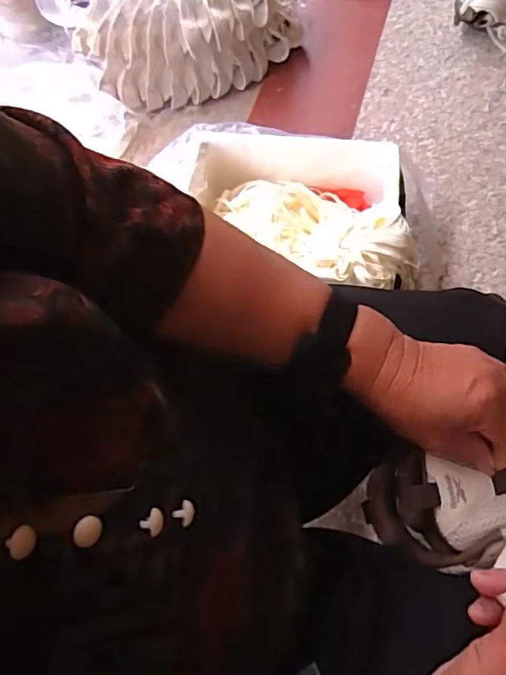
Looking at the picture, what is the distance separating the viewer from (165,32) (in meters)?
1.057

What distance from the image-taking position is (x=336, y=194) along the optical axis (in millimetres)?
953

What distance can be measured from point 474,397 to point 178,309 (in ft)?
0.630

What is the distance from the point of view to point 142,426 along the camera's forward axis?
0.264 metres

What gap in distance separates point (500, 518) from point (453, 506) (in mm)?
33

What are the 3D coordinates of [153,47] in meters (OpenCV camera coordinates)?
(-0.184, -0.568, 1.077)

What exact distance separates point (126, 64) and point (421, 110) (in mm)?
600

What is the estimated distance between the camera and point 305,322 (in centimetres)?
36.8

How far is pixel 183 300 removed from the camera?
349 mm

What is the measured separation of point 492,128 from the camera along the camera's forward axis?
1.023 m

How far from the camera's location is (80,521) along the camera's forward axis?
241mm

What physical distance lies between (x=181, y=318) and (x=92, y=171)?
0.314ft

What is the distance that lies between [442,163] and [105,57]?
0.704 meters

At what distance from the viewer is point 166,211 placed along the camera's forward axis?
1.137 ft

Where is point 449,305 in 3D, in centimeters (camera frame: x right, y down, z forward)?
(18.1, -3.1, 49.0)

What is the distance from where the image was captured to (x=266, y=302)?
1.191ft

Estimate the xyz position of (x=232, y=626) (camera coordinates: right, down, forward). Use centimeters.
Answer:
(-0.6, 15.1, 33.6)

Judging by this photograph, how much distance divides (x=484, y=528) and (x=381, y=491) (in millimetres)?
84
